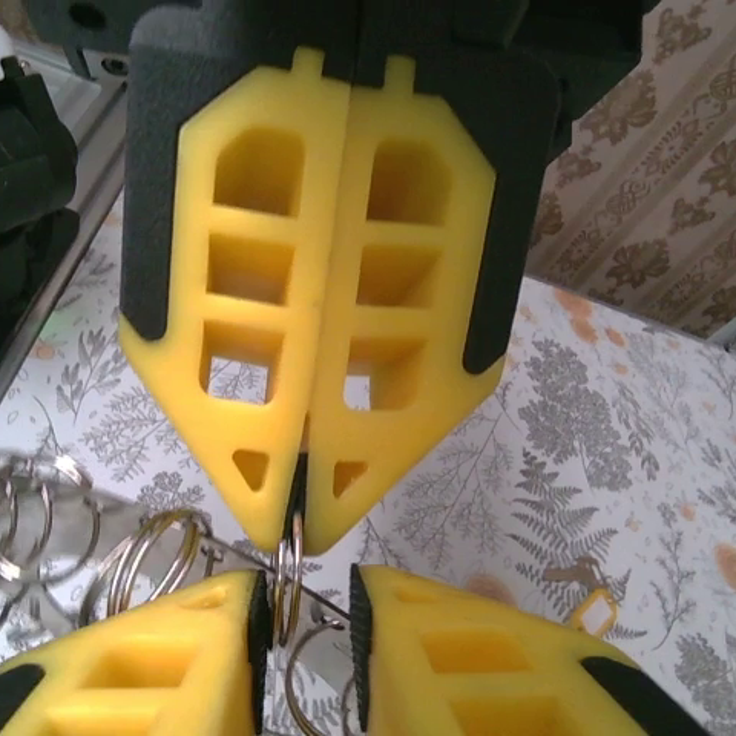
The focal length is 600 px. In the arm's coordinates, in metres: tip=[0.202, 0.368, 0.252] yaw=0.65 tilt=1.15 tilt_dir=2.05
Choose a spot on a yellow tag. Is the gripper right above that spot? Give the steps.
Yellow tag: at (595, 614)
Going straight down, the gripper lands at: (309, 595)
Gap right in the picture ≈ 0.290 m
Gap up in the picture ≈ 0.089 m (as if seen from straight overhead; perspective puts the point's pixel below the landing spot)
Picture right, in the arm's axes = (cos(yaw), sin(yaw)) = (cos(0.65), sin(0.65)) = (0.796, 0.605)
Picture up, in the arm's axes = (-sin(yaw), cos(yaw)) = (-0.605, 0.796)
Move = gap right × picture right + gap up × picture up = 0.290 × (0.796, 0.605) + 0.089 × (-0.605, 0.796) = (0.177, 0.246) m
Goal = tip + move = (0.202, 0.368) + (0.177, 0.246) = (0.379, 0.614) m
Distance to move = √(0.177² + 0.246²) = 0.303 m
Lined up (within 0.02 m)? 0.303 ≥ 0.02, so no
